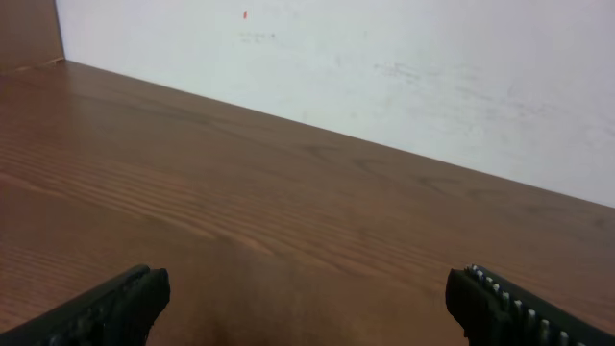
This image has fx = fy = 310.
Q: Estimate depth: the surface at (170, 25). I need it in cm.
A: 56.2cm
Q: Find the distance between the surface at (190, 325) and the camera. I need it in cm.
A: 24.1cm
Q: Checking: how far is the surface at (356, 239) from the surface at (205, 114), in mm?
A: 353mm
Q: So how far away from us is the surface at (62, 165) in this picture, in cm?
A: 36.0cm
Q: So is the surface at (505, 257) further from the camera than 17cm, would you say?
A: yes
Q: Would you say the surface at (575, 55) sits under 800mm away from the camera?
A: yes
